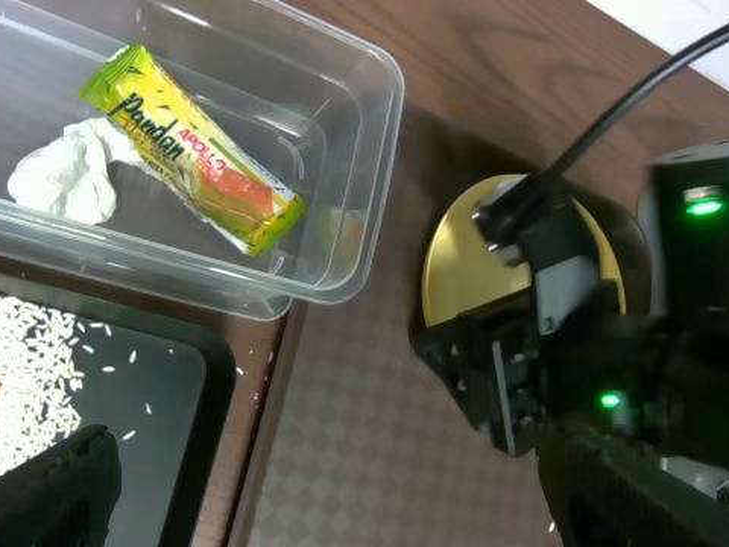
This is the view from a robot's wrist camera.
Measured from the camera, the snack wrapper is 297 millimetres away.
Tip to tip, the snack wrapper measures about 134 millimetres.
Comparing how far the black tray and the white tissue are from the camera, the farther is the black tray.
